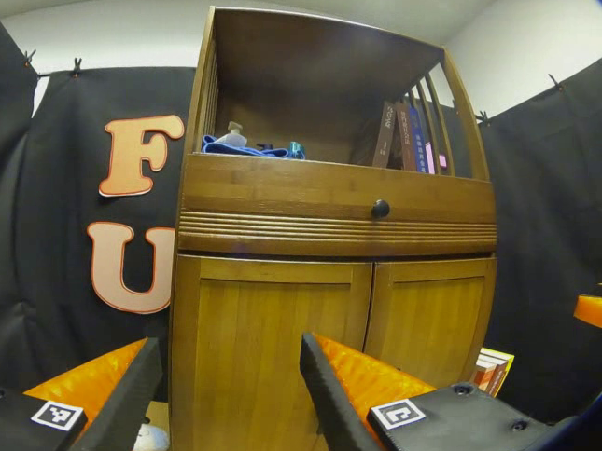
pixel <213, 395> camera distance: 0.351m.
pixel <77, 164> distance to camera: 0.744m.
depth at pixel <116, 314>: 0.762m.
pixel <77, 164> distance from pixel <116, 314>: 0.573m.
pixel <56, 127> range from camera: 0.694m.
